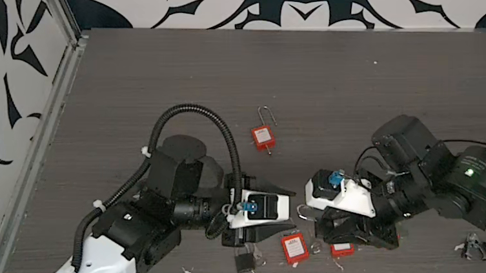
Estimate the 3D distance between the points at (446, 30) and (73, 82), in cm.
94.6
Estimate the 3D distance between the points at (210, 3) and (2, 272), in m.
0.718
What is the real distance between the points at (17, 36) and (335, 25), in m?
0.746
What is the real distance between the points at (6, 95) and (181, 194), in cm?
59.9
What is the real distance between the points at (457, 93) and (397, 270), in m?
0.451
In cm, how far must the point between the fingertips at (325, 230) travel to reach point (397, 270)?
22.8
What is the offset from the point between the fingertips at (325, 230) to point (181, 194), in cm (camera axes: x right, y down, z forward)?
-19.2, -7.8, -10.7
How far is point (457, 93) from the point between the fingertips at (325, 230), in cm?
56.0
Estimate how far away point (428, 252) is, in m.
0.884
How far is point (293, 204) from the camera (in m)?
0.625
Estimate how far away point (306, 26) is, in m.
1.282
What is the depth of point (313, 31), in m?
1.273
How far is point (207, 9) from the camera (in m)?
1.241
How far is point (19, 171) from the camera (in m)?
1.051
